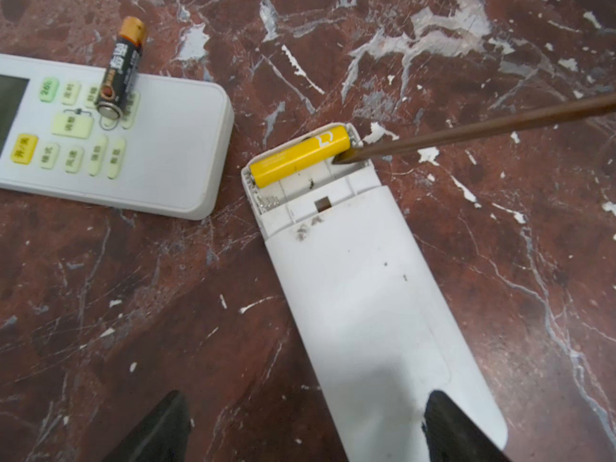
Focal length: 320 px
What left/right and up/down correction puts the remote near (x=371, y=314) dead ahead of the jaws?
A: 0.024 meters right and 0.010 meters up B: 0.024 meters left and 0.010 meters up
A

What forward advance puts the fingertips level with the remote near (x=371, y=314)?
0.029 meters

